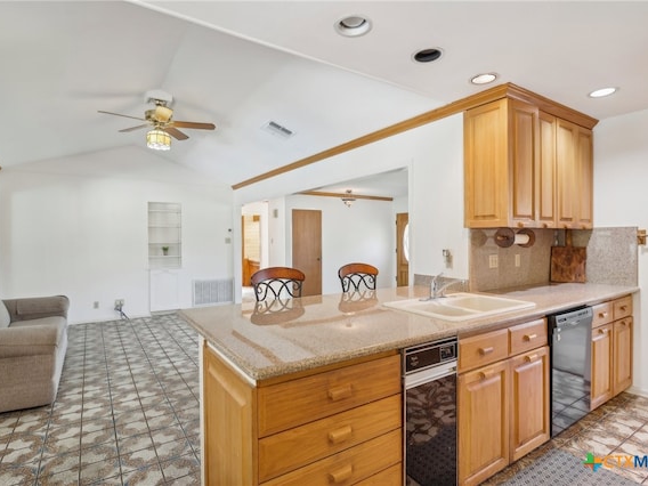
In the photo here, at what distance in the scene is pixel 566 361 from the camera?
89.0 inches

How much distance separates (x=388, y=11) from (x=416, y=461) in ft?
6.53

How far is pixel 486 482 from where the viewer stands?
6.22ft

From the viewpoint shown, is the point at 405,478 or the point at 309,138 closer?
the point at 405,478

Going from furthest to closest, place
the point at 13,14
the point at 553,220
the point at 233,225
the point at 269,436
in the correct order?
the point at 233,225
the point at 553,220
the point at 13,14
the point at 269,436

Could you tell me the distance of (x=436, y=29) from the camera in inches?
68.4

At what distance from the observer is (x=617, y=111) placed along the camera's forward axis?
2.98 meters

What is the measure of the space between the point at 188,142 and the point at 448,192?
13.8 feet

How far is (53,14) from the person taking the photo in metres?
2.00

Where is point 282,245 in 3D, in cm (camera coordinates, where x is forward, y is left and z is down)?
(724, 87, 6)

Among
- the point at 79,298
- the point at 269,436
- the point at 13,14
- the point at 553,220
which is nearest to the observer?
the point at 269,436

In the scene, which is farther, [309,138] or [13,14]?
[309,138]

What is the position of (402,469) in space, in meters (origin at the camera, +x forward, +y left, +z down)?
(1.49, -0.33, 0.95)

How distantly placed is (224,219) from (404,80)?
534cm

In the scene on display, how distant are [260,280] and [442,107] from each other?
197 cm

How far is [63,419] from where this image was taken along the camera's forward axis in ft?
8.34

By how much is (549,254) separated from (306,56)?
295 cm

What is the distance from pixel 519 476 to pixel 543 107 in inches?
100.0

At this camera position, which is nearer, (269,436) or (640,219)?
(269,436)

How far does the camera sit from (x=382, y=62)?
204 centimetres

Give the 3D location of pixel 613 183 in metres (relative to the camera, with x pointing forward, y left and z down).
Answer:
(3.15, -2.53, -0.53)

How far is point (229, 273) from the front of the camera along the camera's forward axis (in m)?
7.04

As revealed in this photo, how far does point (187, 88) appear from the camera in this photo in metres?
3.68
